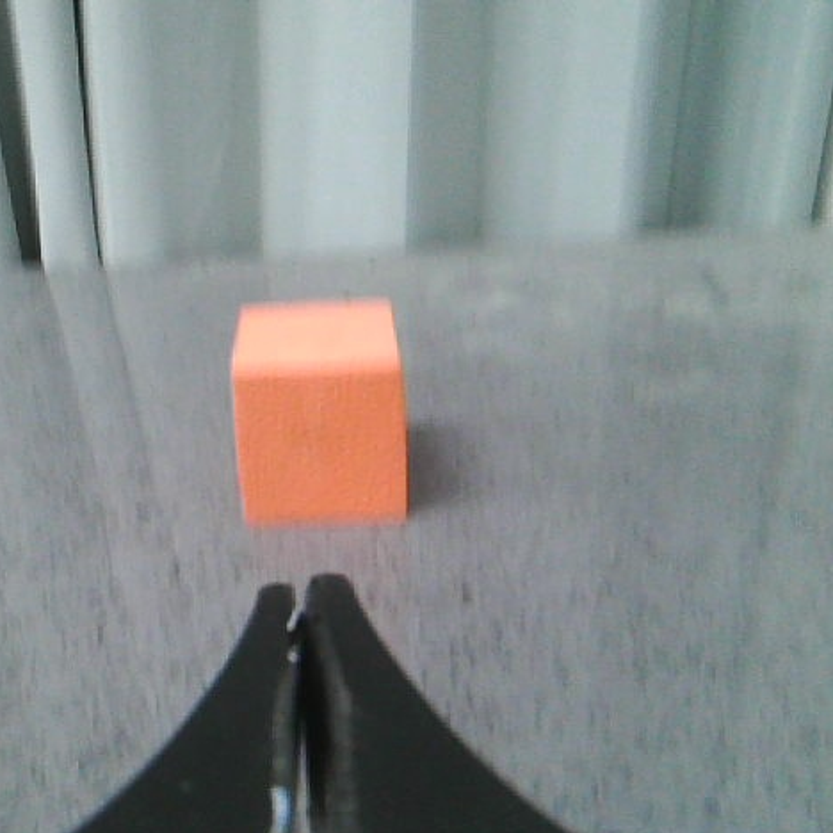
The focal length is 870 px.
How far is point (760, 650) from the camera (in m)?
0.244
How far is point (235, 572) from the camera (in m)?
0.293
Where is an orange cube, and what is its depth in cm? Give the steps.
Pixel: (315, 365)
Endpoints: (235, 415), (404, 409)
Size in the image = √((404 − 235)² + (415 − 409)²) = 169 px
Real size ≈ 5.8 cm
Depth = focal length × real size / size in the image = 870 × 5.8 / 169 = 29.9 cm
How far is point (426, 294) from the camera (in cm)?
55.8
